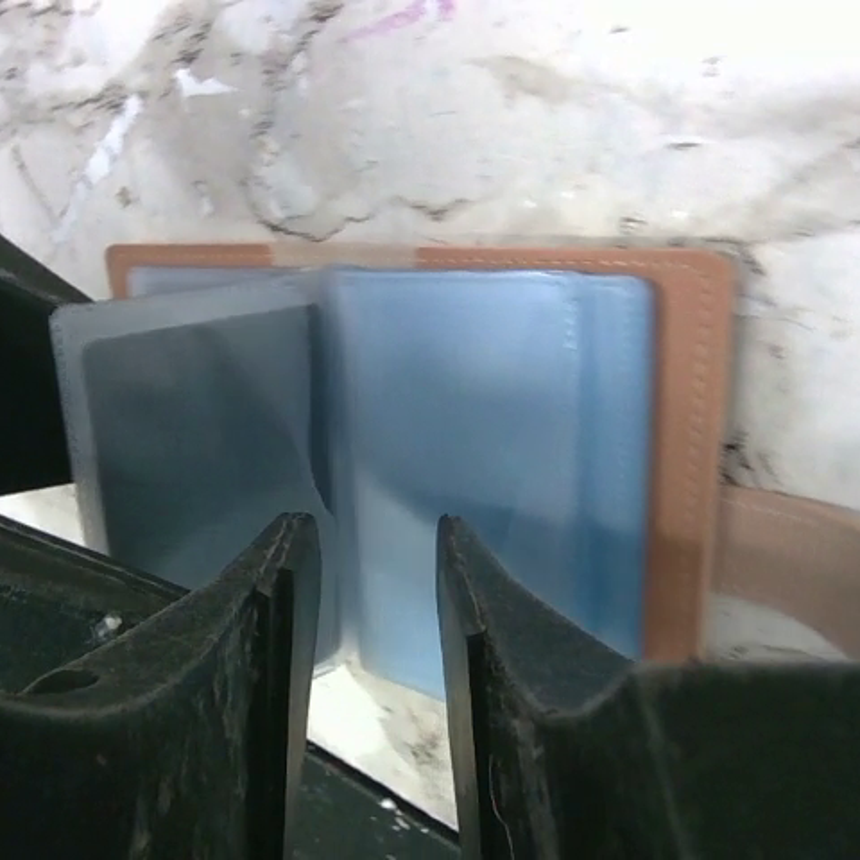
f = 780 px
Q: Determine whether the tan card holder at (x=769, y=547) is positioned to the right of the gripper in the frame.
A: yes
